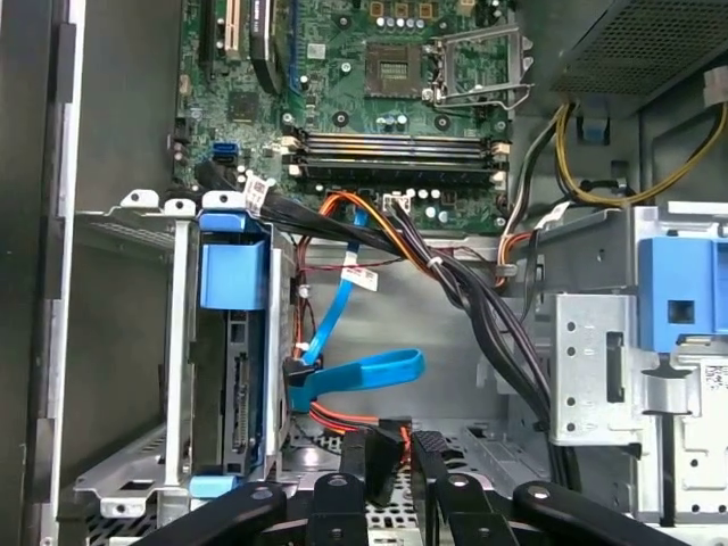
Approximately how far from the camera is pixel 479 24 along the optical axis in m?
0.338

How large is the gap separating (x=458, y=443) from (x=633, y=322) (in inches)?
6.56

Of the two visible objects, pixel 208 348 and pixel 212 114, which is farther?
pixel 212 114

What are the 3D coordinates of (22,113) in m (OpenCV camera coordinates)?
(-0.128, -0.062, 0.168)

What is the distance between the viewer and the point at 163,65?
300 mm

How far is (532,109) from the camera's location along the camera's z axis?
0.337 metres

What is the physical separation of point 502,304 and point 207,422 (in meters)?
0.166

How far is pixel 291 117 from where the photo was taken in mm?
331

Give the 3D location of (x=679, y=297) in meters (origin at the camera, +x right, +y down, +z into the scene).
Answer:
(0.125, 0.008, 0.175)

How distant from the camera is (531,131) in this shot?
345 millimetres

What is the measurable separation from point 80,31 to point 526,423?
31.9 cm

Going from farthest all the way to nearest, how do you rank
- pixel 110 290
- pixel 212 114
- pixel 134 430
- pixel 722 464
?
pixel 212 114
pixel 134 430
pixel 110 290
pixel 722 464

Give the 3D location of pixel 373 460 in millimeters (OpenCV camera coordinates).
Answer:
(4, 64, 158)

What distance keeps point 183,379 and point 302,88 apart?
234mm

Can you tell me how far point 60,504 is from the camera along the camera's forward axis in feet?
0.549

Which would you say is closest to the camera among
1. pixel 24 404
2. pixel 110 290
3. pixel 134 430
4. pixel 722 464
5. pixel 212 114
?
pixel 24 404

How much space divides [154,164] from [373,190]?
0.145 metres

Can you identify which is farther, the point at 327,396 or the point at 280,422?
the point at 327,396

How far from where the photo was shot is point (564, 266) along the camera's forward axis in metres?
0.246

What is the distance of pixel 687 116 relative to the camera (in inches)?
11.75

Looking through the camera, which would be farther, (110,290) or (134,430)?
(134,430)

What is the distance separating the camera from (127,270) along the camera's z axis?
26.9cm

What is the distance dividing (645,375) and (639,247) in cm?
5.3
